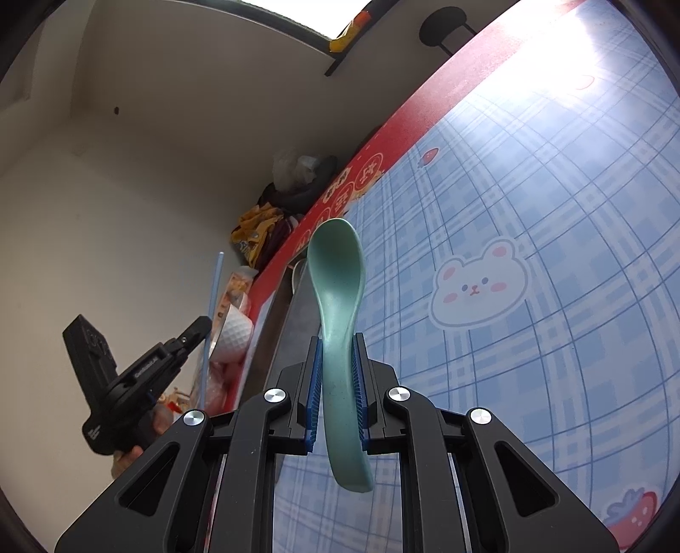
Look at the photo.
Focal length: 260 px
- Which one is farther, camera-wise: the point at (397, 431) or the green spoon at (340, 297)? Answer in a sentence.
- Out of the point at (397, 431) and the green spoon at (340, 297), the one further from the camera is the green spoon at (340, 297).
- Is the point at (205, 283) less than 95 in from the camera? True or false?
- True.
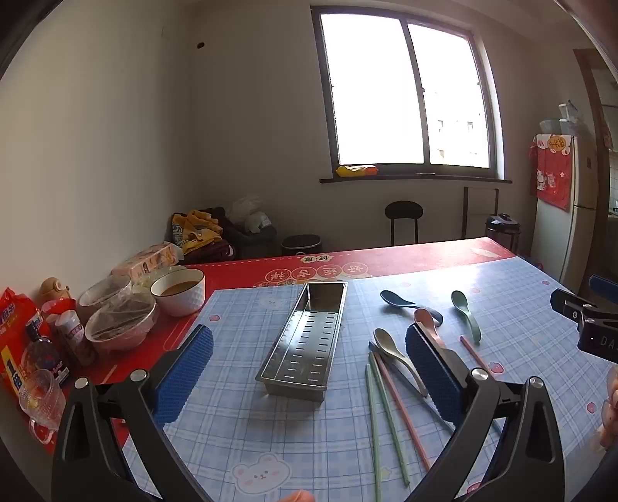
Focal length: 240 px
- Which one is farther, camera-wise: the long metal utensil tray at (305, 336) or the blue plaid tablecloth at (270, 436)? Answer in a sentence.
- Out of the long metal utensil tray at (305, 336) and the blue plaid tablecloth at (270, 436), the one further from the camera is the long metal utensil tray.
- Is the red table cover at (247, 270) less than 13 in from the camera? True or false?
- False.
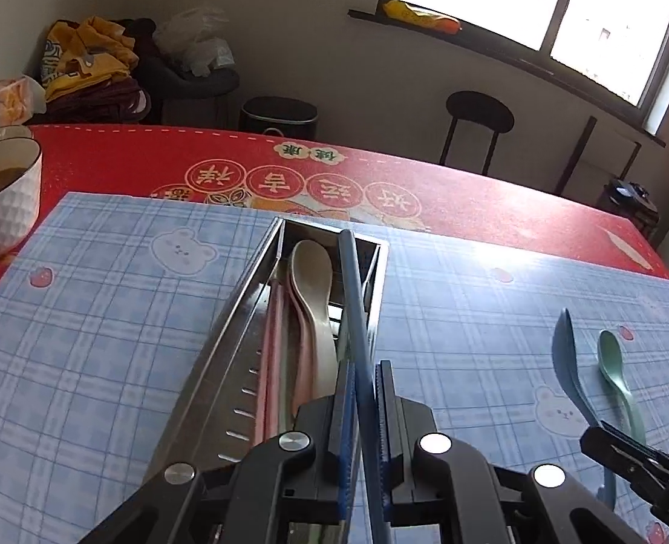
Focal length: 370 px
- Which one is farther, camera-wise: the steel tray at (221, 356) or the point at (472, 270)? Answer in a sentence.
- Out of the steel tray at (221, 356) and the point at (472, 270), the one further from the camera is the point at (472, 270).
- Is the point at (514, 43) less than 20 in from the camera? True or false?
- False.
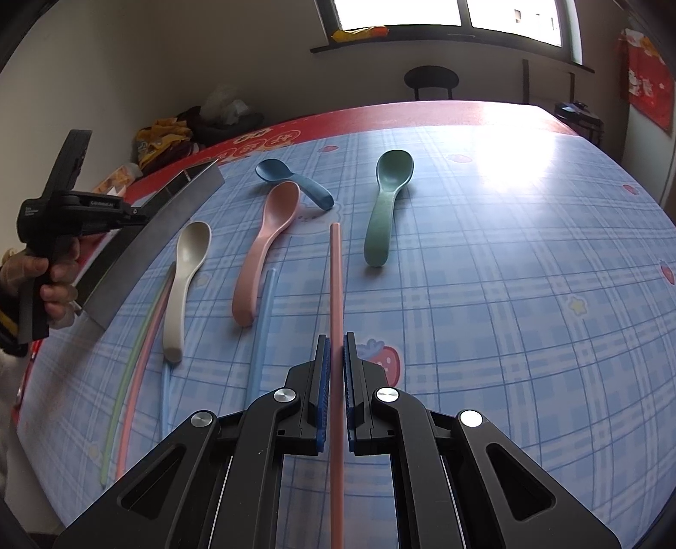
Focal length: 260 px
- Which one is farther, camera-wise: the point at (351, 359) or the pink chopstick at (336, 270)? Answer in a sentence.
- Out of the point at (351, 359) and the pink chopstick at (336, 270), the one further from the camera is the pink chopstick at (336, 270).
- Is the point at (522, 382) less than 6 in from the camera? True or false?
- True.
